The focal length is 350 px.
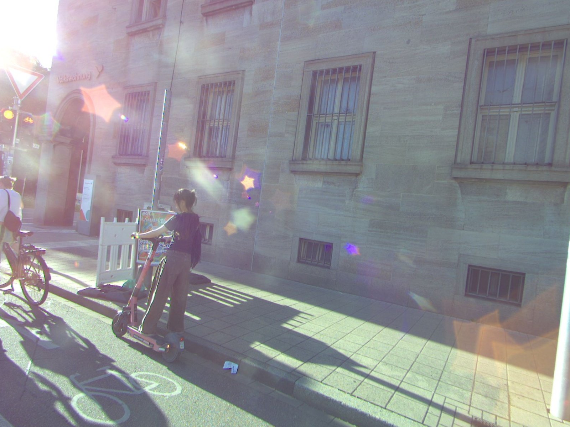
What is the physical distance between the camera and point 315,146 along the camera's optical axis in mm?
8127

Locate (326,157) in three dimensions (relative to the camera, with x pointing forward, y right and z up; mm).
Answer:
(7886, 937, 1211)

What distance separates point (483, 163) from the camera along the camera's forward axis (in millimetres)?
6110

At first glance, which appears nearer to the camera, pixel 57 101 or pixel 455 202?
pixel 455 202

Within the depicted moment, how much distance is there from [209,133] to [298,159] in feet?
9.45

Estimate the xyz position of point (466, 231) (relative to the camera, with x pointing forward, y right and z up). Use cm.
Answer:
(610, 314, -30)

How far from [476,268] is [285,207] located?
3950 mm

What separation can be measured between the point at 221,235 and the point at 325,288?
10.2 ft

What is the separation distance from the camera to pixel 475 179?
19.8ft

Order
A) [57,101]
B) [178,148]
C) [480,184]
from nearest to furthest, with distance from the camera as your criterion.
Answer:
[480,184] < [178,148] < [57,101]

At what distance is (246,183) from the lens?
28.3 feet

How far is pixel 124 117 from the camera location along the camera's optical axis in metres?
11.4

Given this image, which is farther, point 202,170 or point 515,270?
point 202,170

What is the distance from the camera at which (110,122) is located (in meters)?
11.7

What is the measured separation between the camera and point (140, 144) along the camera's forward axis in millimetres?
10728

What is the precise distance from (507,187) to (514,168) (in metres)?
0.32

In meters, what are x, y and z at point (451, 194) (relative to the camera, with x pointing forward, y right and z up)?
(6.26, 2.96, 0.32)

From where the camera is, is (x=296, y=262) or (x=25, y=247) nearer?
(x=25, y=247)

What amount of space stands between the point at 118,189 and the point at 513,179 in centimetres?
1062

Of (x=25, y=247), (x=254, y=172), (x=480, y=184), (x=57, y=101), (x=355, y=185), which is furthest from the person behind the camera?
(x=57, y=101)

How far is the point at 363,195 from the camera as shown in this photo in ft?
23.3

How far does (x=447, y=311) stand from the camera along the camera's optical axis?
6112 mm

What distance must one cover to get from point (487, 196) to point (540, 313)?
1930 millimetres
